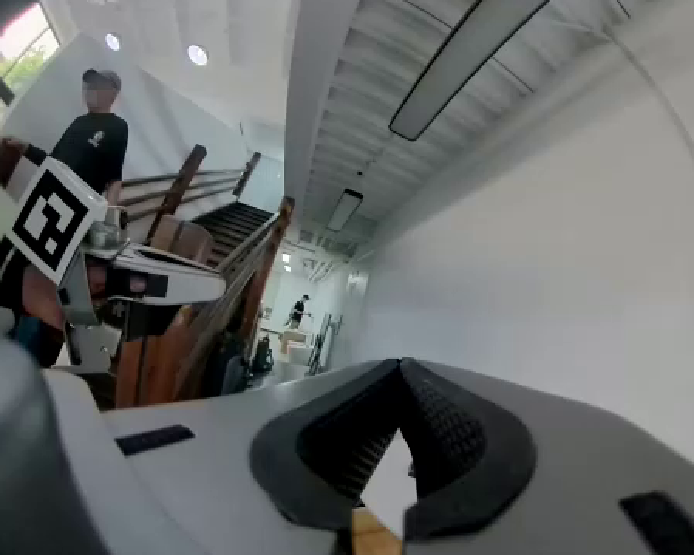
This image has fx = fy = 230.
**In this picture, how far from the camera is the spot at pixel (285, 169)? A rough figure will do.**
The camera is separated from the spot at pixel (285, 169) by 2.3 metres.

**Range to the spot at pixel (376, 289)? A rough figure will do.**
The spot at pixel (376, 289) sits 2.7 metres from the camera.

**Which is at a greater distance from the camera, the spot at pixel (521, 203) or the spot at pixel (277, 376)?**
Of the spot at pixel (521, 203) and the spot at pixel (277, 376), the one with the larger depth is the spot at pixel (277, 376).

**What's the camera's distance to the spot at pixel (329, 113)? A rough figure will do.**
The estimated depth of the spot at pixel (329, 113) from the camera is 1.6 metres.

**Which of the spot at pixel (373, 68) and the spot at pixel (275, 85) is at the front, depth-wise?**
Of the two, the spot at pixel (373, 68) and the spot at pixel (275, 85), the one nearest the camera is the spot at pixel (373, 68).

